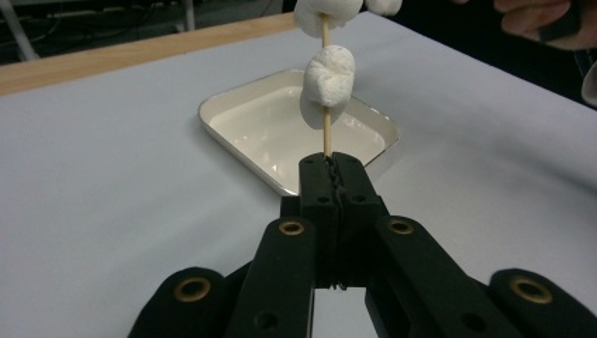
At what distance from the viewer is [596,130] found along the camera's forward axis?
1.280 ft

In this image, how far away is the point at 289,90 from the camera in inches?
13.74

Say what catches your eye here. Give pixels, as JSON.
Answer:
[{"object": "thin wooden skewer", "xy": [325, 133]}]

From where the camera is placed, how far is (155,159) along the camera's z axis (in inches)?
9.80

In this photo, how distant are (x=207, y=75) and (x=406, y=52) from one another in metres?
0.314

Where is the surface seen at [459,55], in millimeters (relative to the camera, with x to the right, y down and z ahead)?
(267, -188, 503)

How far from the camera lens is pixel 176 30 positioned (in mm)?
1728

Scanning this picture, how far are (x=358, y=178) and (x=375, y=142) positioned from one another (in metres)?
0.222

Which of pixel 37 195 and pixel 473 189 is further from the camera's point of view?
pixel 473 189

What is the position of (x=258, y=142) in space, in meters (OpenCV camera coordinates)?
(-0.037, -0.024, 0.279)

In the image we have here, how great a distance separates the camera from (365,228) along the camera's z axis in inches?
3.11

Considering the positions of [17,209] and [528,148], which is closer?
[17,209]

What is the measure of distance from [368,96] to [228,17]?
1.960 m

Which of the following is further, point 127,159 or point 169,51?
point 169,51

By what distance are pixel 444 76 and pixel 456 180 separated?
219 mm

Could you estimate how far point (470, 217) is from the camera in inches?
10.08

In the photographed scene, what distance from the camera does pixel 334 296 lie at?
192 millimetres

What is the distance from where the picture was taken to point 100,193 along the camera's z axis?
21.9 centimetres
